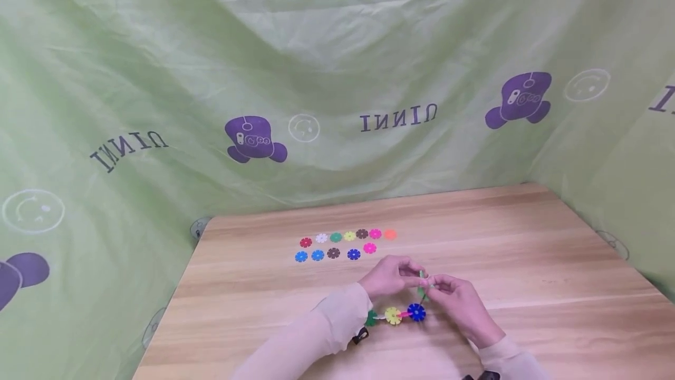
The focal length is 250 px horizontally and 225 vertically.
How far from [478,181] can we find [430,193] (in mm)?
137

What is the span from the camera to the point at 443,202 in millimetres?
716

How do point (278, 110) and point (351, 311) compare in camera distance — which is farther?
point (278, 110)

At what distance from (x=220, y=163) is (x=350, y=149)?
1.066ft

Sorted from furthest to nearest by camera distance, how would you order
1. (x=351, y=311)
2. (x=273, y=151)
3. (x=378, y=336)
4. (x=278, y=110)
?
1. (x=273, y=151)
2. (x=278, y=110)
3. (x=378, y=336)
4. (x=351, y=311)

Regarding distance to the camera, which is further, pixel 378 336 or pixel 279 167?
pixel 279 167

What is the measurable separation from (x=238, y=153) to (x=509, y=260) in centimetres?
68.0

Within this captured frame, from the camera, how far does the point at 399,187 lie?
0.729 meters

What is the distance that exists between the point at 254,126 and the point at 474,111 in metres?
0.514

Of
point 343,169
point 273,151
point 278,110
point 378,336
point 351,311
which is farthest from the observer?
point 343,169

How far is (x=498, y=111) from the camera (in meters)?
0.581

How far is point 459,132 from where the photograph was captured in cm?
61.7

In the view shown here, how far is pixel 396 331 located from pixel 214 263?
47.8 cm

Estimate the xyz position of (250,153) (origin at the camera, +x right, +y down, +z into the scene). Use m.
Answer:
(-0.208, -0.097, 0.582)

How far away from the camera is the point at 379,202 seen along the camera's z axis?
2.440 ft

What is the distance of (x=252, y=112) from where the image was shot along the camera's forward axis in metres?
0.522

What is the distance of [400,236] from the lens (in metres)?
0.633

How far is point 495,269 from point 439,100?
0.433 meters

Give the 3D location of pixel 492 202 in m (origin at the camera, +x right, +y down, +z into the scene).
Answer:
(0.434, 0.038, 0.689)

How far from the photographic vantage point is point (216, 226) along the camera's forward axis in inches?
29.07

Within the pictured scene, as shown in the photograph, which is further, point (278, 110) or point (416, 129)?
point (416, 129)

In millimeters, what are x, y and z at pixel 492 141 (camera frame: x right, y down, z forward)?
(397, -139, 632)

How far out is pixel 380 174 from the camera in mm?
681
